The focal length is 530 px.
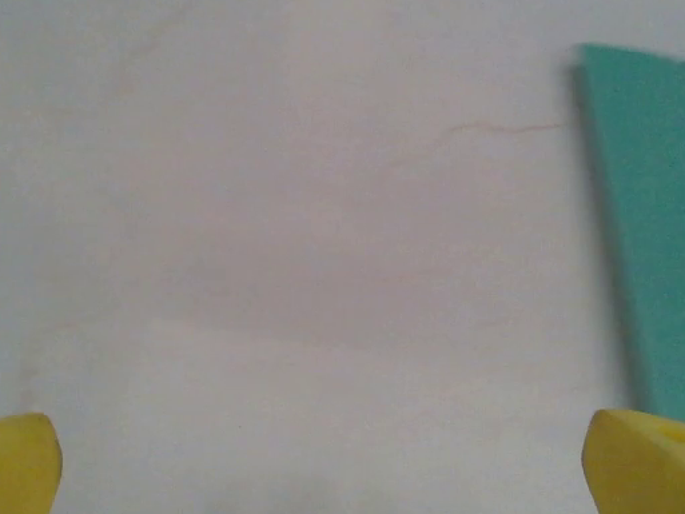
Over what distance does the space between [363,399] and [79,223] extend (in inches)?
7.35

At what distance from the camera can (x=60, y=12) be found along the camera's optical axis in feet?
1.185

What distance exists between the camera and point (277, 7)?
37.6 centimetres

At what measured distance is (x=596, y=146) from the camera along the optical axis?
0.342 meters

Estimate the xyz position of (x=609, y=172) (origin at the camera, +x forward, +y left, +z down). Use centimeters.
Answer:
(33.2, -16.5, -5.2)

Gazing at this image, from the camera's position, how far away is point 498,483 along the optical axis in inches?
9.86

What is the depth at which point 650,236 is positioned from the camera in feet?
1.032

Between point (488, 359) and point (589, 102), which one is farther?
point (589, 102)

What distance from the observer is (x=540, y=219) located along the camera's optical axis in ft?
1.031

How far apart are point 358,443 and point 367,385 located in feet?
0.093

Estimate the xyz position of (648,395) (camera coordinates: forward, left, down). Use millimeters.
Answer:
(274, -154, 70)

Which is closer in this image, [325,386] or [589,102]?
[325,386]

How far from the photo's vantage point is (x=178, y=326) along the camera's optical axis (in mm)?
271

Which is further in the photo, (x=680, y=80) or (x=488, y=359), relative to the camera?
(x=680, y=80)

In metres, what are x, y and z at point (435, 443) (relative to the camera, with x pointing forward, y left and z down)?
(0.256, -0.044, 0.089)

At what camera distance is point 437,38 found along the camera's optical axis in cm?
37.4

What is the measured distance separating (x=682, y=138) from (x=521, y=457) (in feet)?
0.781

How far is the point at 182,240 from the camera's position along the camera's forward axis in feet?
0.957

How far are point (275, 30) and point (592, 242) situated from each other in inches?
9.89

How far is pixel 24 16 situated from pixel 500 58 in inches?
13.40

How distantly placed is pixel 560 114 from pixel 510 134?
4.0cm
